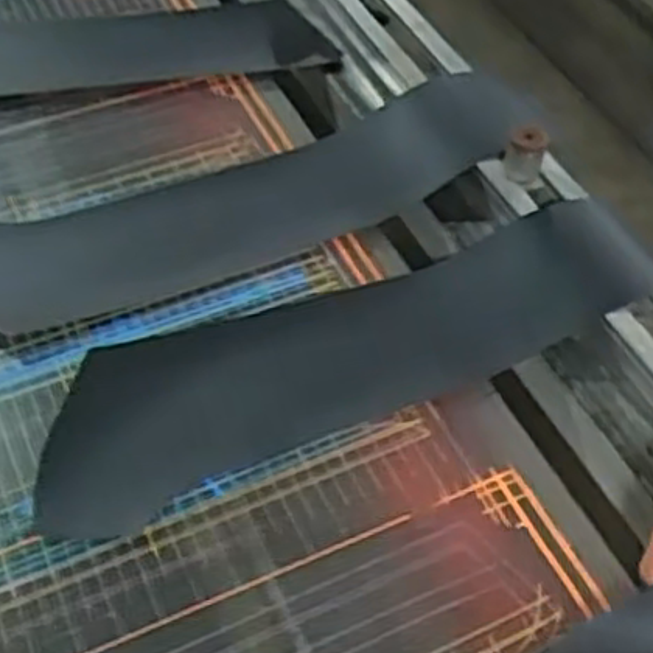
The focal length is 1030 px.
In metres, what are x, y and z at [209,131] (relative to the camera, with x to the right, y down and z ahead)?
(-0.082, -0.137, 0.728)

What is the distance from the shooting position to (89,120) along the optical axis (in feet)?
2.409

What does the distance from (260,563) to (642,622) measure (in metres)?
0.186

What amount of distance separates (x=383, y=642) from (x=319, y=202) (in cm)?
29.6

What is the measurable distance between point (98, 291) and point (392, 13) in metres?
0.338

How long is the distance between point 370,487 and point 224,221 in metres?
0.216

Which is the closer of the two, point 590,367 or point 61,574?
point 61,574

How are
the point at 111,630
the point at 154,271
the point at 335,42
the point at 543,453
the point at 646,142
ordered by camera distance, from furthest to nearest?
the point at 646,142
the point at 335,42
the point at 154,271
the point at 543,453
the point at 111,630

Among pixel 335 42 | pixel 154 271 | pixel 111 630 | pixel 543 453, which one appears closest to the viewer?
pixel 111 630

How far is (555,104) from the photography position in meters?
1.999

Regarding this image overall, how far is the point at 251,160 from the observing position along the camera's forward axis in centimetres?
71.3

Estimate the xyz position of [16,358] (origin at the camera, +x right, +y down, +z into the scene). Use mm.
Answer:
(-178, 18, 598)

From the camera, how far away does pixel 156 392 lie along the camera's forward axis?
0.586 metres

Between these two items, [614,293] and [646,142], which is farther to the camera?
[646,142]

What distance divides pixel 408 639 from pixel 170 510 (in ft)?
0.460

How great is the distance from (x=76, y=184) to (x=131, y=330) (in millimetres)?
139

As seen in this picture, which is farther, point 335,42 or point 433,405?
point 335,42

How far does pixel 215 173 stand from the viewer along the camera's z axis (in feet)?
2.298

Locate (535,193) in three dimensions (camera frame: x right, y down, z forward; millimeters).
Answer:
(136, -86, 663)

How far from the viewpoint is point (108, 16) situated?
2.735 feet

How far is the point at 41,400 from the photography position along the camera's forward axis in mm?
574

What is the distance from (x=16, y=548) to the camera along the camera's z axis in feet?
1.713

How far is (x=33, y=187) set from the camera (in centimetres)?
68.5
